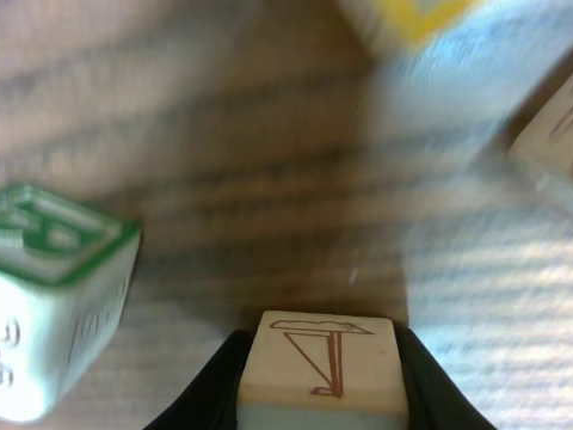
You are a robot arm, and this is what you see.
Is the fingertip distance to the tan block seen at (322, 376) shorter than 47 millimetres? yes
